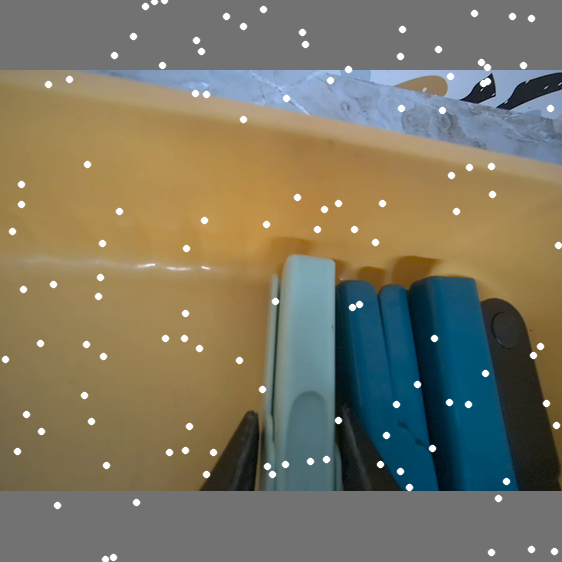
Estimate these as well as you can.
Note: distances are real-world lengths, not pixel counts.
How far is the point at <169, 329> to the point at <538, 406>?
Around 15.5 centimetres, point to point.
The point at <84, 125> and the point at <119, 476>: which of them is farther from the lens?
The more distant is the point at <119, 476>.
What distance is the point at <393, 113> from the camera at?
About 17.6 centimetres from the camera.
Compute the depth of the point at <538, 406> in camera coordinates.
I'd estimate 8.7 centimetres.
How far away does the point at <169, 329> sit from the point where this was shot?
Roughly 10.5 centimetres.
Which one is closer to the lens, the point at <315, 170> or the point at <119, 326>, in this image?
That would be the point at <315, 170>.
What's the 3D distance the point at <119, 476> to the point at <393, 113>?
I get 25.2 centimetres.
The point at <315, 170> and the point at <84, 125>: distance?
Around 6.6 centimetres.
